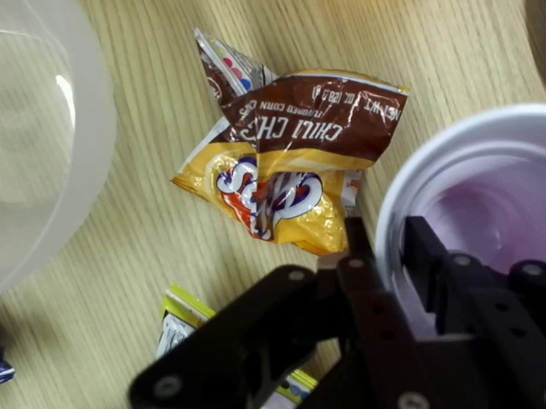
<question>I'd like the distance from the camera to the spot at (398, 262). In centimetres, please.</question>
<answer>15.8 cm.</answer>
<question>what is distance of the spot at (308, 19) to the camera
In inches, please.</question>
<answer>9.5 in.</answer>
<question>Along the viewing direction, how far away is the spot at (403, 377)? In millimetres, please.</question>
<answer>73 mm.</answer>
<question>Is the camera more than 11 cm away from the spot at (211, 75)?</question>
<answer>Yes.</answer>
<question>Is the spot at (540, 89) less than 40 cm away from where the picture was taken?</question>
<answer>Yes.</answer>
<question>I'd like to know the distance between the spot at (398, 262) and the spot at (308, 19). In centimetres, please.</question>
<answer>15.7 cm.</answer>
